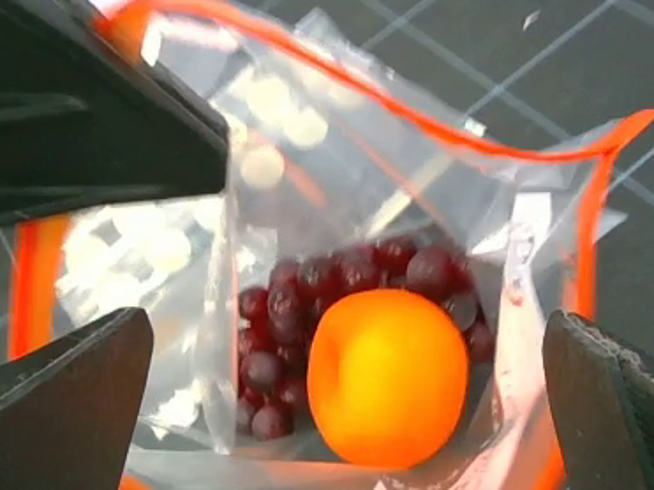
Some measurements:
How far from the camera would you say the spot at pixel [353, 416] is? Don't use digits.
twenty-eight centimetres
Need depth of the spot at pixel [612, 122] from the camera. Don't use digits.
forty-one centimetres
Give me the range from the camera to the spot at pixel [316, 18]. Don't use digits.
fifty-three centimetres
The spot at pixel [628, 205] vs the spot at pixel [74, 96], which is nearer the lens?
the spot at pixel [74, 96]
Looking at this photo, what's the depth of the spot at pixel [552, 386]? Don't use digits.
fourteen centimetres
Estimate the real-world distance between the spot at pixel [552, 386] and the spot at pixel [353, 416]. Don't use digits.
fourteen centimetres
